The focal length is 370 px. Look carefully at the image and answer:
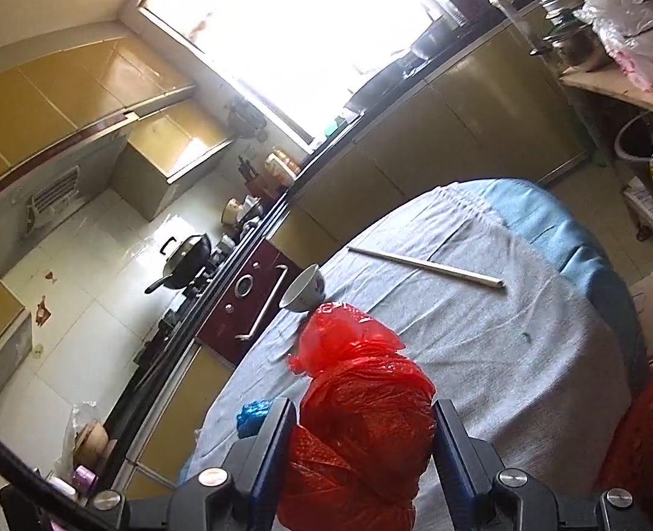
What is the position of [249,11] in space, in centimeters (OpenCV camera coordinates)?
(-51.2, -160.4, 189.9)

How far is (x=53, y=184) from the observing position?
4.075ft

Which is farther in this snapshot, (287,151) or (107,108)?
(287,151)

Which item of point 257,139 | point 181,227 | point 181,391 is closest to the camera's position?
point 181,391

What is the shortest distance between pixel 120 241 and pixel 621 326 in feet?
6.463

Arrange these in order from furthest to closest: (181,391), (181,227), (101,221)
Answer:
(181,227), (101,221), (181,391)

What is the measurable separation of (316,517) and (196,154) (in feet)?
7.056

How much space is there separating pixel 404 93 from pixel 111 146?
1.343 metres

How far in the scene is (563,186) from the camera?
140.9 cm

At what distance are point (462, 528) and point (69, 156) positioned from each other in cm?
161.2

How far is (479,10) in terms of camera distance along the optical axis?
4.131 ft

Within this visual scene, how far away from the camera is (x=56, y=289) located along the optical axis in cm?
133.0

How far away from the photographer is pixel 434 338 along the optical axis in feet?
1.309

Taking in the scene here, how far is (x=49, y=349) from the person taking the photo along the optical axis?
1179 millimetres

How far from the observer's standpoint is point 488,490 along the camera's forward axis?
67 mm

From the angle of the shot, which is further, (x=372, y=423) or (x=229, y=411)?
(x=229, y=411)

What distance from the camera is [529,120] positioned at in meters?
1.320

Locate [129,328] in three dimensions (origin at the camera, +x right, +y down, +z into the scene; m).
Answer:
(-0.901, 0.260, 1.504)

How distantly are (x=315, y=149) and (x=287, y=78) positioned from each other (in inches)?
20.34

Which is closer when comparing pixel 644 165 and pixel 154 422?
pixel 644 165

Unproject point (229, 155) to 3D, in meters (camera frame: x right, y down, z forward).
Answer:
(-0.662, -0.750, 2.391)

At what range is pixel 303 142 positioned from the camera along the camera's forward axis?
2.311 m

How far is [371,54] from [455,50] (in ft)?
2.614
